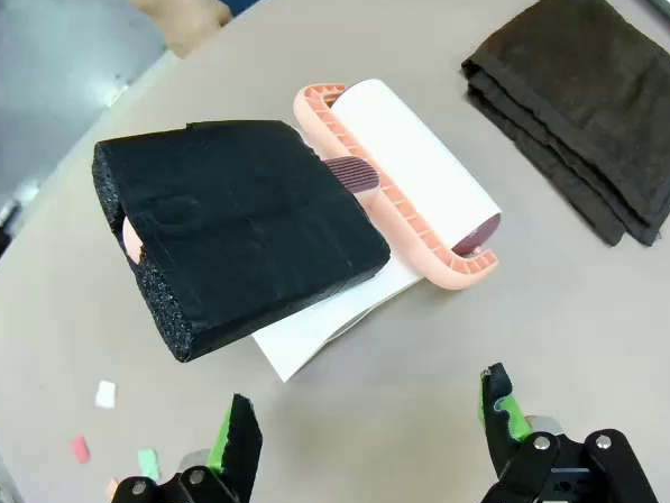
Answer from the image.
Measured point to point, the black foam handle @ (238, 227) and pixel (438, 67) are 21.0 cm apart.
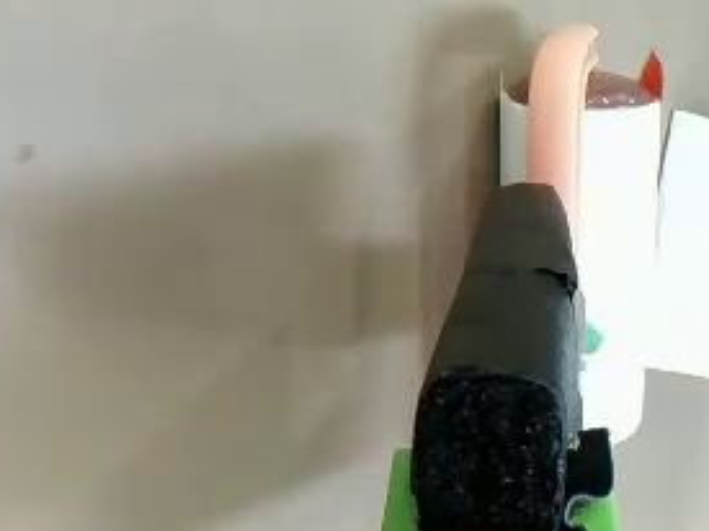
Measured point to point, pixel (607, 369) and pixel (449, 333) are 14.1 cm apart.
